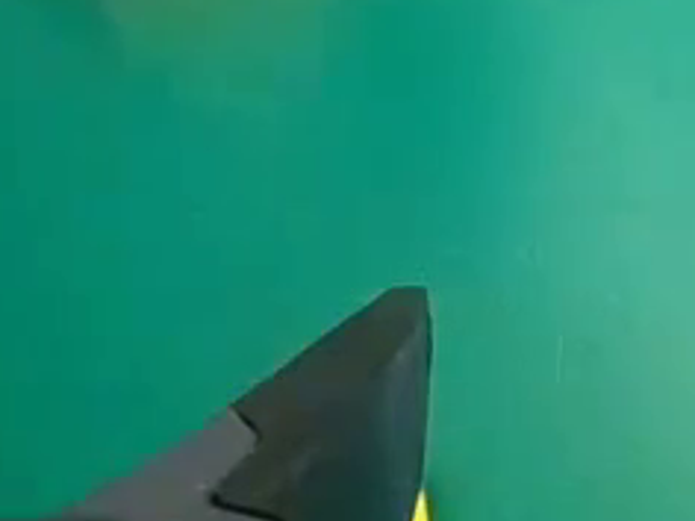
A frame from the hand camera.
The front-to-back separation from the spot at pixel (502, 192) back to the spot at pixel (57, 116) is 3.5 in.
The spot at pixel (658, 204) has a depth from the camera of 11.4 in.
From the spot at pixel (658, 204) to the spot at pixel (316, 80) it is 5.4 in.
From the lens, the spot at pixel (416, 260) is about 12.4 in away.
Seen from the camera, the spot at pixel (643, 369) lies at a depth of 10.7 in.
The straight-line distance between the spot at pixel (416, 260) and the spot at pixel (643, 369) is 3.2 in.
